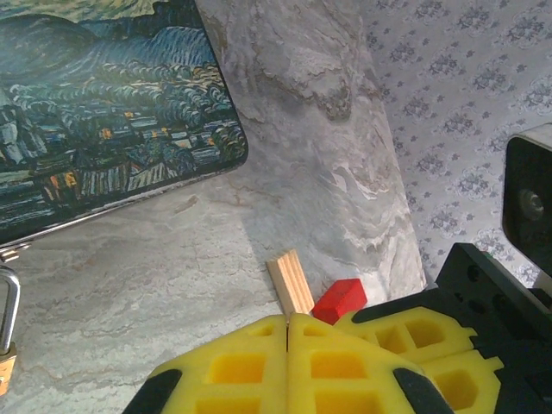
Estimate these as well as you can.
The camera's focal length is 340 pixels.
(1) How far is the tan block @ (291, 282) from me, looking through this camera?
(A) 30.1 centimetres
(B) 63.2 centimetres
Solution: A
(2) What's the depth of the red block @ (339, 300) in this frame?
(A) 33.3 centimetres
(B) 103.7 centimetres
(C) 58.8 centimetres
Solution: A
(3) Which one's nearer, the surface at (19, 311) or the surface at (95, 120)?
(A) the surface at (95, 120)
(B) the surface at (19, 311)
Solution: A
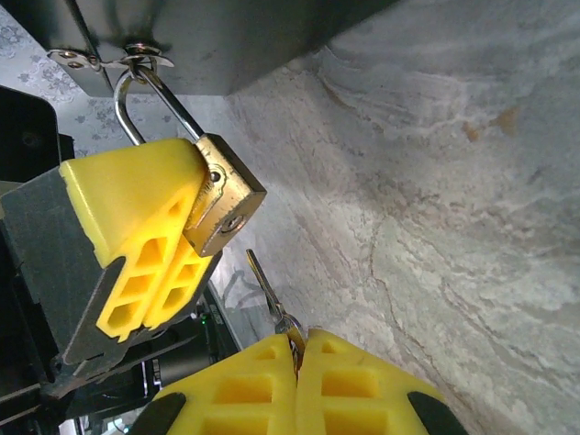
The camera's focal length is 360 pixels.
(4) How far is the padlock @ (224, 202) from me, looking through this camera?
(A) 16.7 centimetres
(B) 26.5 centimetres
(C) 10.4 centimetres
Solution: C
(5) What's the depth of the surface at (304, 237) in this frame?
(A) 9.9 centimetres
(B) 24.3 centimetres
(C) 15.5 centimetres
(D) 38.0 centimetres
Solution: C
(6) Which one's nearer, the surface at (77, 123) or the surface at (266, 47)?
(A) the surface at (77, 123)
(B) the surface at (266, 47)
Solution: B
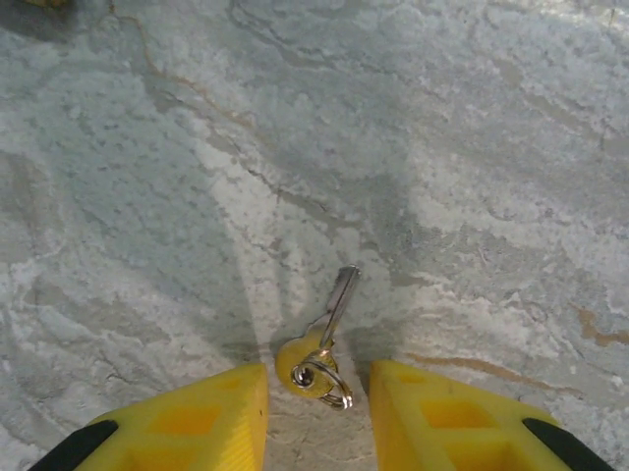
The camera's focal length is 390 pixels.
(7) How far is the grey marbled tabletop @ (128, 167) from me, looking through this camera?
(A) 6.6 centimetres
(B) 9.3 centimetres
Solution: B
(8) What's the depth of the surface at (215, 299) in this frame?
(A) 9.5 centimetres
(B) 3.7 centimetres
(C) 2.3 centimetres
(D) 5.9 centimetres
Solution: A
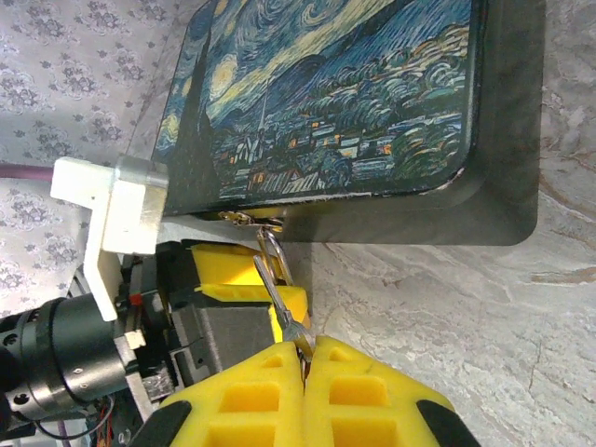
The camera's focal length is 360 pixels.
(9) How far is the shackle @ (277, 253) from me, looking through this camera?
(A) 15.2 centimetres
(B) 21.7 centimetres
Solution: B
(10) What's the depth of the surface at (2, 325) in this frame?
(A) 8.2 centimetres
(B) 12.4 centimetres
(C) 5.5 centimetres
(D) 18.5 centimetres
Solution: D
